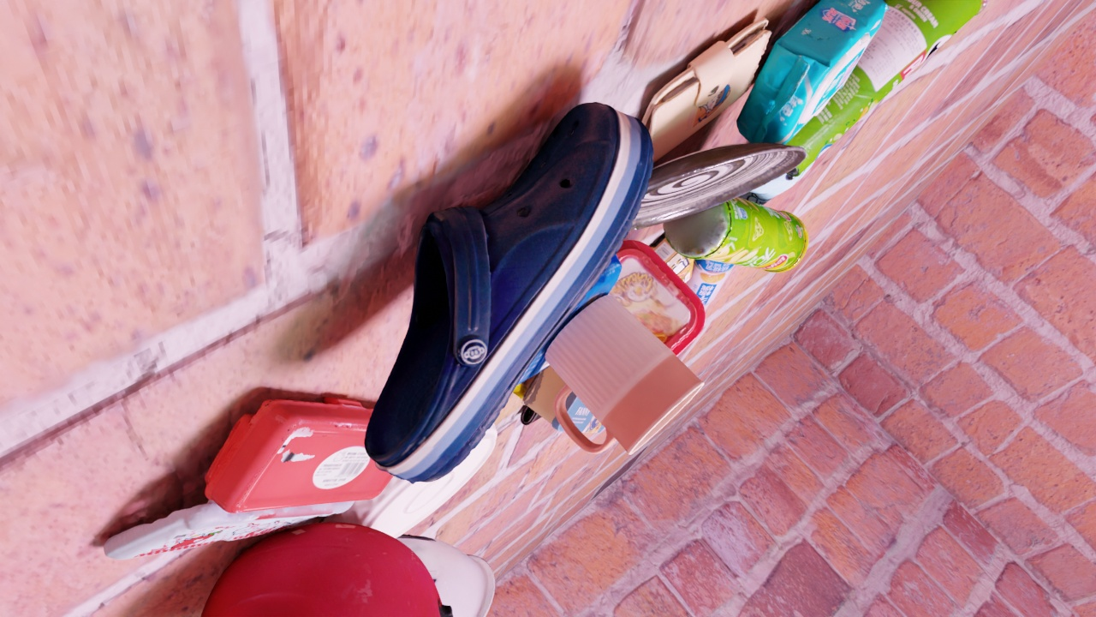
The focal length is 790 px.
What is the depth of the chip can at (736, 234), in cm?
81.6
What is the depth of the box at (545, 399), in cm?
91.4
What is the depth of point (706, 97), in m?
0.562
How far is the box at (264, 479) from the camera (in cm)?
55.8
